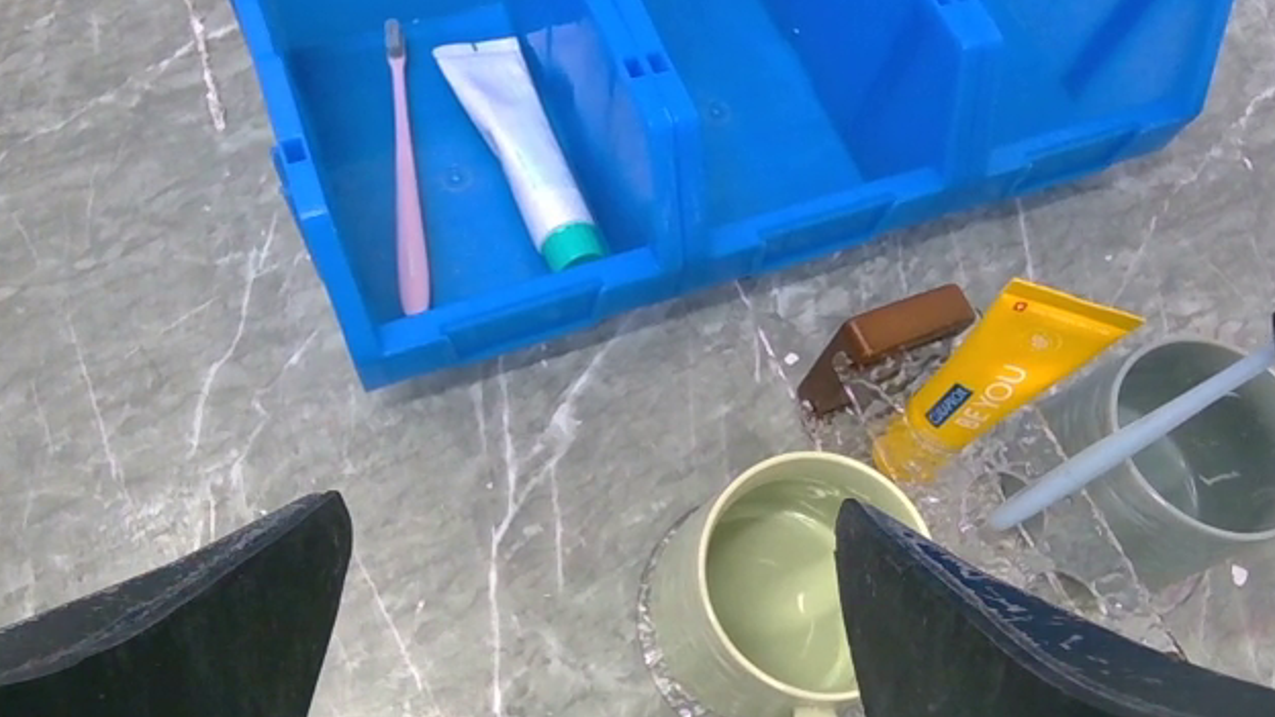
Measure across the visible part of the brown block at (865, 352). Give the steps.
Real size ≈ 9.0 cm
Opposite edges: (799, 400), (959, 287)
Size in the image = sqrt((959 - 799)^2 + (400 - 287)^2) = 196 px
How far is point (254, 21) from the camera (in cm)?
35.8
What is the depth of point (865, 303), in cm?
46.8
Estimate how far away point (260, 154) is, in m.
0.466
